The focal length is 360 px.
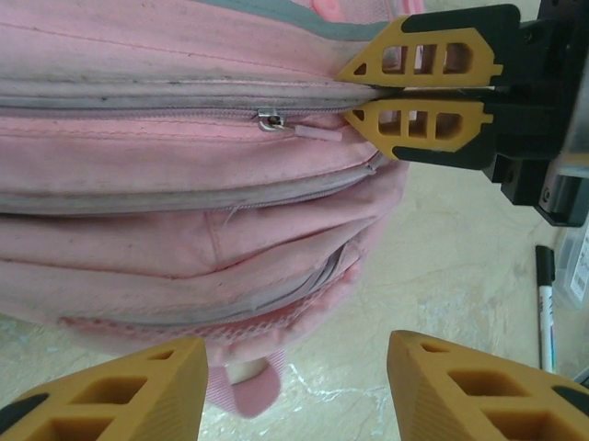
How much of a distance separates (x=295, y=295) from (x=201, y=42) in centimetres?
10.9

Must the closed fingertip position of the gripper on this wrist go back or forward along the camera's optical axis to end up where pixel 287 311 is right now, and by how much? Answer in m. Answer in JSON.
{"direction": "forward", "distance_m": 0.065}

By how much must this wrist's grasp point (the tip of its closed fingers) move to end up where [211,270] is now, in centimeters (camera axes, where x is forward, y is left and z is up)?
(4.8, 3.2, 1.4)

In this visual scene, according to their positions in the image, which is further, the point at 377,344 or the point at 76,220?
the point at 377,344

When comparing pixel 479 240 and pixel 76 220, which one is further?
pixel 479 240

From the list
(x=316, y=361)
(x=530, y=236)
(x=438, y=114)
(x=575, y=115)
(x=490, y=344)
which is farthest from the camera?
(x=530, y=236)

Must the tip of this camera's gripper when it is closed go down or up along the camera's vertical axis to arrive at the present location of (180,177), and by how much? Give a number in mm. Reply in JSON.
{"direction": "up", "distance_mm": 49}

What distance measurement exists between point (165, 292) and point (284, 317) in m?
0.05

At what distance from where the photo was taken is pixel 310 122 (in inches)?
6.15

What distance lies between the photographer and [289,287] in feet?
0.50

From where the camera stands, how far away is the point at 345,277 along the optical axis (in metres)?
0.17

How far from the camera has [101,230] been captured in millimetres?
129

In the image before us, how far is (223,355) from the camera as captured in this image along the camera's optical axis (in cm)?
15.1

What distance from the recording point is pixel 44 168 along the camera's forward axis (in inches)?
4.59

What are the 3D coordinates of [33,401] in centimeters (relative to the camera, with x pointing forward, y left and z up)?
(6.3, 4.6, -3.3)

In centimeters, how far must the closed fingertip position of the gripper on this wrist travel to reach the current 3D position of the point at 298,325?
6.8

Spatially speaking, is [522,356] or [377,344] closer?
[377,344]

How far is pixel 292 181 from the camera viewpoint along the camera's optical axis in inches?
6.00

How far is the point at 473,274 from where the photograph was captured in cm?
31.1

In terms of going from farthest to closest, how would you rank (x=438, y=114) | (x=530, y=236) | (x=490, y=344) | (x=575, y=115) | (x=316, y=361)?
(x=530, y=236) > (x=490, y=344) > (x=316, y=361) > (x=438, y=114) > (x=575, y=115)

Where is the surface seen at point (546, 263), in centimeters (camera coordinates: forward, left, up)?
(35.8, -25.8, -4.5)

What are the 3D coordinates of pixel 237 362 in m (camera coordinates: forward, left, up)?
(0.157, 0.023, -0.063)

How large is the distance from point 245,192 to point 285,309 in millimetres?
56

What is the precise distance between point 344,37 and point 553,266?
13.45 inches

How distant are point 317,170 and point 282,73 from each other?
4.3 cm

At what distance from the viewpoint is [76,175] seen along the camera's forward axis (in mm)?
120

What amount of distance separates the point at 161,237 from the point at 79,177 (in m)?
0.03
